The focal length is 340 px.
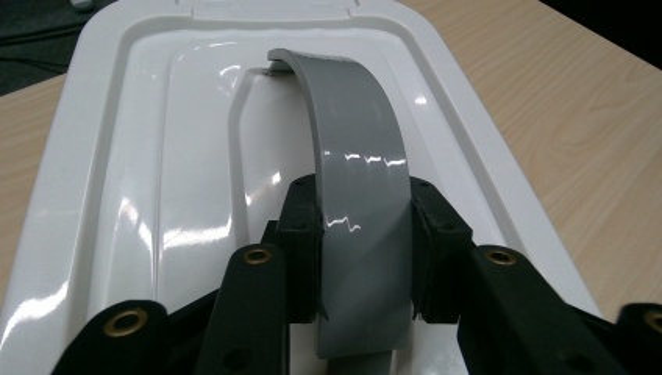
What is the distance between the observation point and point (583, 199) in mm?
296

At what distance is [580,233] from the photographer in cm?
27.8

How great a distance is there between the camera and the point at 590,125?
345 millimetres

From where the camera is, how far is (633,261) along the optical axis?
0.27 meters

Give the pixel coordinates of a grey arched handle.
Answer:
(359, 157)

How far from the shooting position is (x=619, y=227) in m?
0.28

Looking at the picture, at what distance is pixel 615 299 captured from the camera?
0.25 meters

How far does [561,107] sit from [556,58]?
0.275 ft

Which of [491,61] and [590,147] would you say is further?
[491,61]

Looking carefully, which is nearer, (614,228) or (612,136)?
(614,228)

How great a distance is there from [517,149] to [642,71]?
238 mm

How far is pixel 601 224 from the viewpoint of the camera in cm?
28.5

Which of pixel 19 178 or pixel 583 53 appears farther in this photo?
pixel 583 53

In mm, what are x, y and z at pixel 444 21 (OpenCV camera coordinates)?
(139, -205, 414)

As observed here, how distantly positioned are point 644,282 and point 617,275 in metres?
0.02

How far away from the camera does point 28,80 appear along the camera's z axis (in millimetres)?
1107

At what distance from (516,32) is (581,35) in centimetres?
9.1

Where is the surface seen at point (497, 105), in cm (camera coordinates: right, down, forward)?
(17.0, -8.4, 34.6)
